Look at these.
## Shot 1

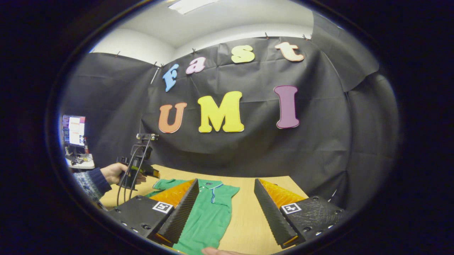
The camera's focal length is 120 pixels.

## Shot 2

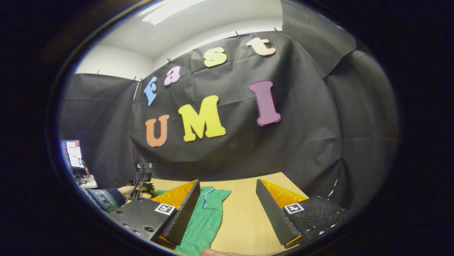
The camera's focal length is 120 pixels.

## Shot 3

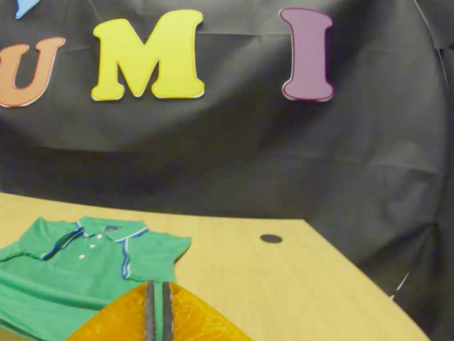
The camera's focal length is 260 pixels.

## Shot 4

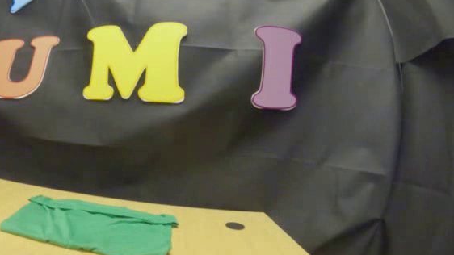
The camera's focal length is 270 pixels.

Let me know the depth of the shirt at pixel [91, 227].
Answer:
49.5 cm
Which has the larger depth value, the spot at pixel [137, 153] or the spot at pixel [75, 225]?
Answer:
the spot at pixel [137, 153]
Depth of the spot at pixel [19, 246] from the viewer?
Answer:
33.2 cm
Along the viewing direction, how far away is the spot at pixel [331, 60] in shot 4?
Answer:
82.5 cm
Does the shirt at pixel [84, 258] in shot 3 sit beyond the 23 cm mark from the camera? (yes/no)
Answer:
yes
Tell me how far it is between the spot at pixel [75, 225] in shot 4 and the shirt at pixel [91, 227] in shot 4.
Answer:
4.1 cm
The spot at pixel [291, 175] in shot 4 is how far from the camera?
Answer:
82.7 cm
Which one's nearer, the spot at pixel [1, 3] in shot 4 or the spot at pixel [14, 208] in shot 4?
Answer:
the spot at pixel [14, 208] in shot 4
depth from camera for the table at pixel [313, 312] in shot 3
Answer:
31.7 cm
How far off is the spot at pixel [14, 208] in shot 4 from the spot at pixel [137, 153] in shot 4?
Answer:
43.4 cm
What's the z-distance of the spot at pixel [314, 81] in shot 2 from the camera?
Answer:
51.9 cm
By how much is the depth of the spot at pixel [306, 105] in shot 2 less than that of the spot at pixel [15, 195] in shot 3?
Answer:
13.6 cm
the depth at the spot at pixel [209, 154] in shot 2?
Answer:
76.4 cm
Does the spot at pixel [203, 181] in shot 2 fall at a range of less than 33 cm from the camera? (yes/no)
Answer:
no
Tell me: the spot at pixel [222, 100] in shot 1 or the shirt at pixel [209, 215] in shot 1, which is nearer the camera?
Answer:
the shirt at pixel [209, 215] in shot 1
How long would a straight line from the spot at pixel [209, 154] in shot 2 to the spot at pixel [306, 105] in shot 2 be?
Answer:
73.4 cm
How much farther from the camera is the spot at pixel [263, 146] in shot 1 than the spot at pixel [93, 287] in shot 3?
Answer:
39.3 cm
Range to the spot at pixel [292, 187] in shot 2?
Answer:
43.4 cm
